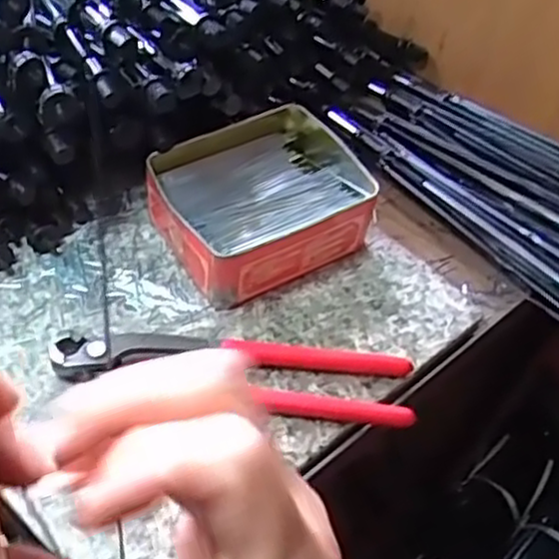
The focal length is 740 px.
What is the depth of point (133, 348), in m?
0.401
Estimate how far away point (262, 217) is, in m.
0.441
